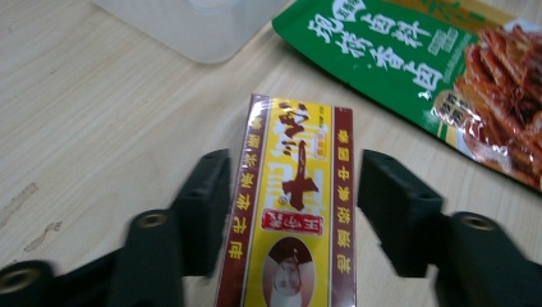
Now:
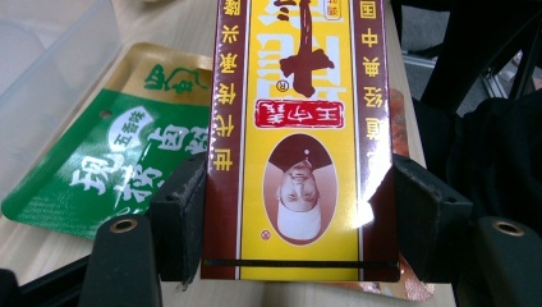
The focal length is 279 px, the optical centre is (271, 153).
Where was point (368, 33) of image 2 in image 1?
moved
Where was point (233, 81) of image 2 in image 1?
moved
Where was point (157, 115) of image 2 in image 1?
[369, 5]
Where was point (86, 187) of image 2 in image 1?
[317, 34]
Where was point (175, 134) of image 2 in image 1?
[384, 22]
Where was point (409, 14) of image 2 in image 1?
out of view
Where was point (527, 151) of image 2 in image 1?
out of view
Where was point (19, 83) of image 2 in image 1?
out of view
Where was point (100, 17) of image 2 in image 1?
out of view
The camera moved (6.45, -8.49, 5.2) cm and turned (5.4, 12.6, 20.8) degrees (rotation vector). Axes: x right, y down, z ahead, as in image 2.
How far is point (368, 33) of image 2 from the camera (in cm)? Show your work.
In image 1: it moved, so can't triangulate
Depth ≈ 9.0 cm
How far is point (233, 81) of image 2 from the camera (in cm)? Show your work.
In image 1: it moved, so can't triangulate
Depth ≈ 8.8 cm
